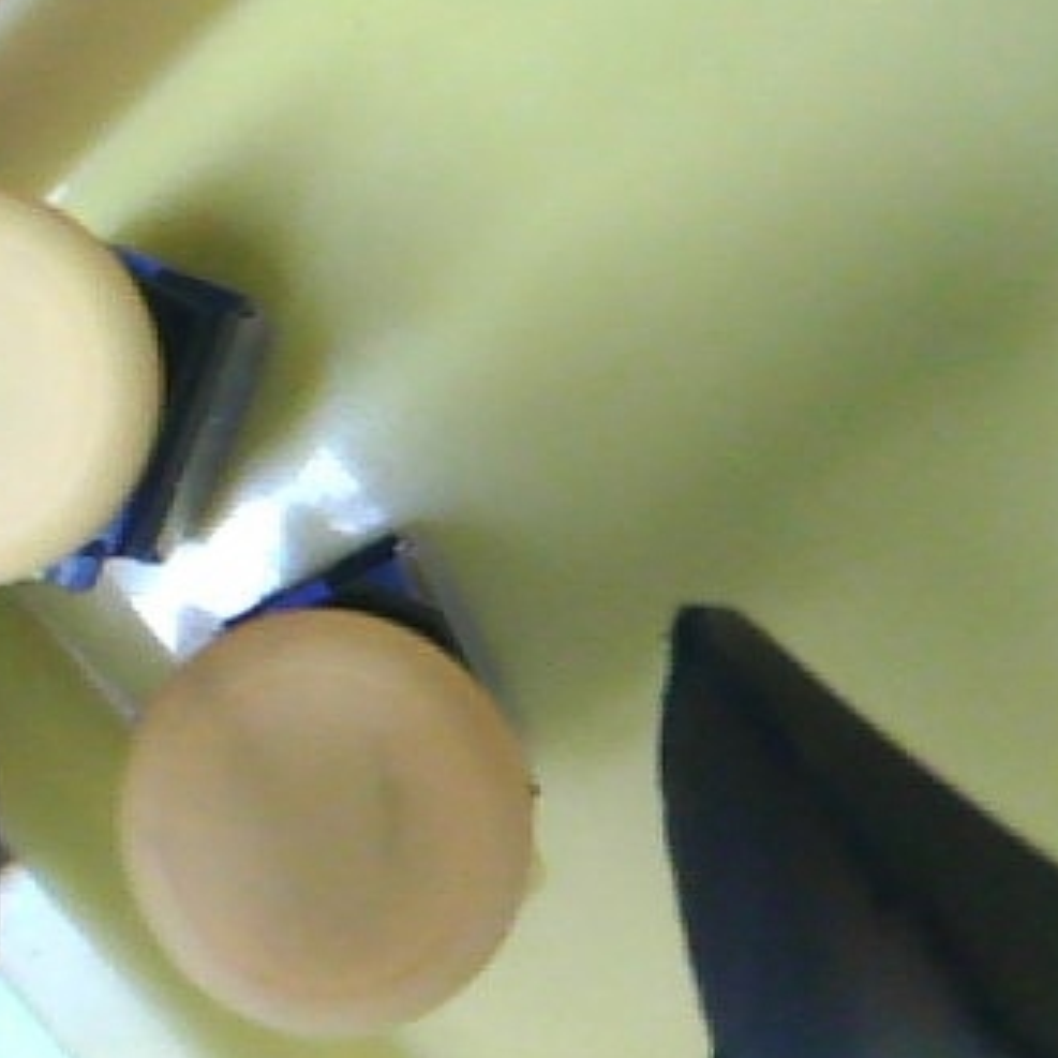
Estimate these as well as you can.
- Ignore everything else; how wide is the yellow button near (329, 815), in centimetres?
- 3.6 centimetres
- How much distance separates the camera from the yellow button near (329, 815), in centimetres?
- 13.7 centimetres
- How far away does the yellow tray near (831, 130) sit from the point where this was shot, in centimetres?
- 20.8 centimetres
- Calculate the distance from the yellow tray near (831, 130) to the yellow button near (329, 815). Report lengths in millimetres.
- 119 millimetres
